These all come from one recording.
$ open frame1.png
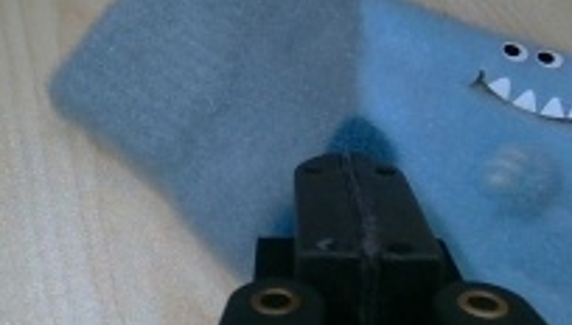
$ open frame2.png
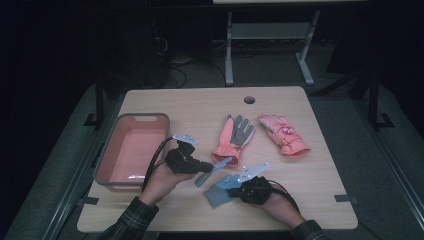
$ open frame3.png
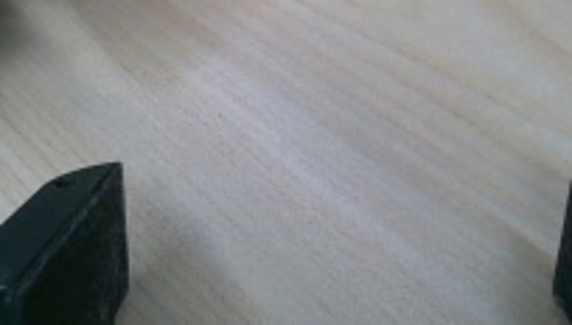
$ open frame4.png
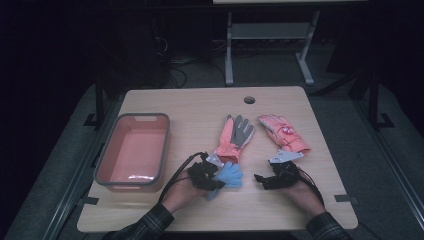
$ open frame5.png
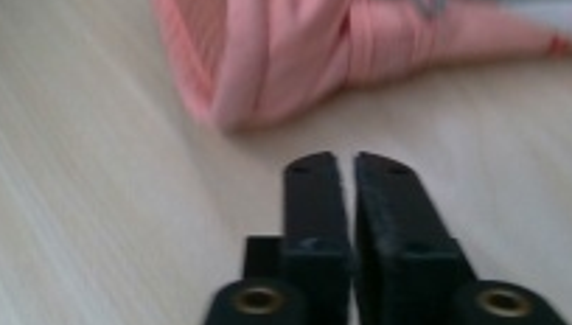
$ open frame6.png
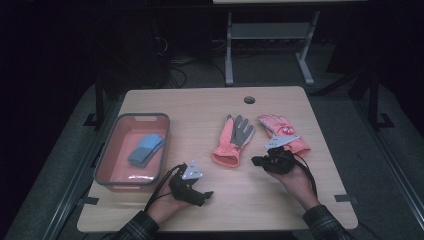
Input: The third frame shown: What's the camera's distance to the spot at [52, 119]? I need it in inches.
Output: roughly 4.7 in
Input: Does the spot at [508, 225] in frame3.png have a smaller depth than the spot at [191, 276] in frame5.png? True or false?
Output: true
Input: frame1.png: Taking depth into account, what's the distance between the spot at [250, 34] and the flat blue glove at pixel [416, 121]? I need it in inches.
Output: roughly 1.7 in
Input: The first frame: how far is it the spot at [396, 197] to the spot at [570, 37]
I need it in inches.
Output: roughly 2.9 in
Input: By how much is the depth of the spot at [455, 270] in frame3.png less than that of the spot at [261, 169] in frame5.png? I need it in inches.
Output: 2.5 in
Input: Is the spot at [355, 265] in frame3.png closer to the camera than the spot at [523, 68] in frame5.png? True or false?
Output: true
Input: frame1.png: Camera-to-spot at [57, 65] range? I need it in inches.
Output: roughly 5.7 in
